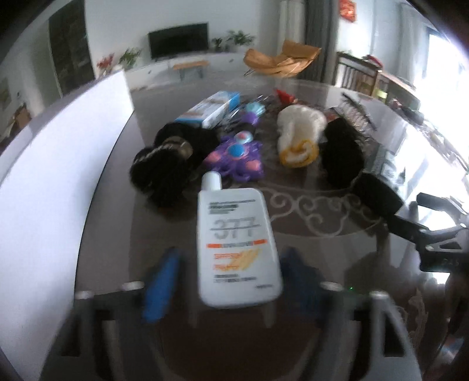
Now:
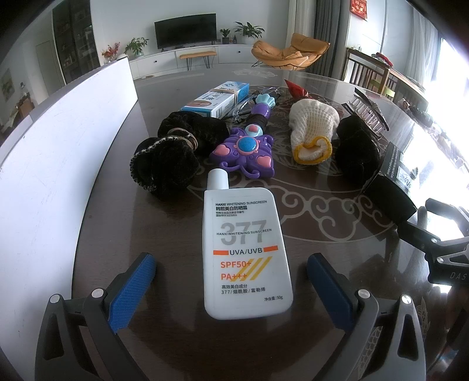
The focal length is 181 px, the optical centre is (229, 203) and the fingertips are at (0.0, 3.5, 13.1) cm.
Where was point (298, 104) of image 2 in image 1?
[284, 111]
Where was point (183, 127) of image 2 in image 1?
[177, 137]
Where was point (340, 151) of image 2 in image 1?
[326, 153]
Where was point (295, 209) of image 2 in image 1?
[284, 209]
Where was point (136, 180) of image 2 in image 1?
[135, 187]
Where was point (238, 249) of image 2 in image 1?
[230, 242]
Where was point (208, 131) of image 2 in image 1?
[200, 140]
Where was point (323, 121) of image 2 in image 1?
[308, 125]
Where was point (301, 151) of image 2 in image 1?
[288, 155]
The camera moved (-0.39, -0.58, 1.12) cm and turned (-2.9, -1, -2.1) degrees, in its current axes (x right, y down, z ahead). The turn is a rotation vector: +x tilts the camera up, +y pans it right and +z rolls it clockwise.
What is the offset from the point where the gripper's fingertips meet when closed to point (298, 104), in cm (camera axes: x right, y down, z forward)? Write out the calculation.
In image 1: (284, 111)
Lens distortion: too large to triangulate
Estimated depth: about 17.8 cm
Right of the camera: about 8.1 cm
Down from the camera: about -11.6 cm
Offset = (right, down, depth) - fingertips = (8.1, -11.6, 17.8) - (0.0, 3.5, 13.1) = (8.1, -15.1, 4.7) cm
Would closing now pinch that exact spot? no
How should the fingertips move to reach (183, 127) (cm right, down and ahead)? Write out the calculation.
In image 1: (177, 137)
Lens distortion: small
Corrected for the turn = (177, 137) rotated by (2.9, 1, 2.1) degrees = (182, 125)
Parallax in y = 125 - 127 = -2 px, too small to triangulate
Estimated depth: about 14.7 cm
Right of the camera: about -4.1 cm
Down from the camera: about -6.7 cm
Offset = (right, down, depth) - fingertips = (-4.1, -6.7, 14.7) - (0.0, 3.5, 13.1) = (-4.1, -10.2, 1.6) cm
Would closing now pinch that exact spot? no
